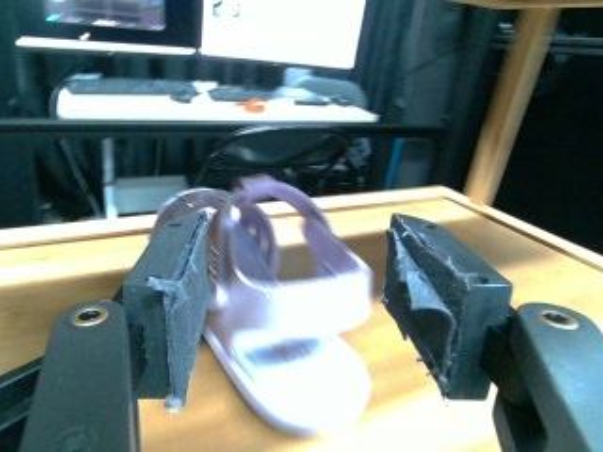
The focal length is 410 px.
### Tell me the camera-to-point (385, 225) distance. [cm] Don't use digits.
Thirty-six centimetres

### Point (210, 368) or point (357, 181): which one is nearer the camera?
Point (210, 368)

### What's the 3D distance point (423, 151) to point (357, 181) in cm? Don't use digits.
Fifty-nine centimetres

